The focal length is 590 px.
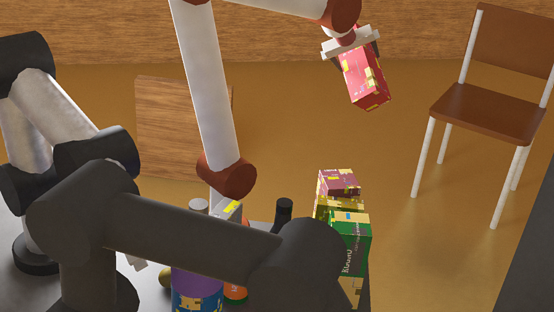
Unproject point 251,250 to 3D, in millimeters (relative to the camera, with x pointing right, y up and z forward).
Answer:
(-31, -114, 711)

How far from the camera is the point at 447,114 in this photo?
2530 millimetres

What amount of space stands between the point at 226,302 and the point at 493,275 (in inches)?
61.87

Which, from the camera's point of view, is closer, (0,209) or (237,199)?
(237,199)

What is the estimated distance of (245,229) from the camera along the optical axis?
732 mm

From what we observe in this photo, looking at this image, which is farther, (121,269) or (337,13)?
(121,269)

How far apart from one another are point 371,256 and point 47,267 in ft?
4.987

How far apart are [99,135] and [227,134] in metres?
0.240

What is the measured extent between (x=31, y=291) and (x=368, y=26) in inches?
34.19

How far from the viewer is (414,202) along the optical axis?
2754mm

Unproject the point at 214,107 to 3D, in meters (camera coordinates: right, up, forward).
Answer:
(-0.113, 0.089, 1.072)

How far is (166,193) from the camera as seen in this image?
2660mm

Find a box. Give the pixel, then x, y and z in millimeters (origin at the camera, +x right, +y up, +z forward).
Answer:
(364,77), at (198, 179, 1331)

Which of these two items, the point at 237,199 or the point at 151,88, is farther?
the point at 151,88

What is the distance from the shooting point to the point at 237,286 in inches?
44.01

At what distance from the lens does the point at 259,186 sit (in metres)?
2.764

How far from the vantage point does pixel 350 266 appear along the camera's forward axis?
3.601ft

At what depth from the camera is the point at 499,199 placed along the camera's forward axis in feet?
8.378
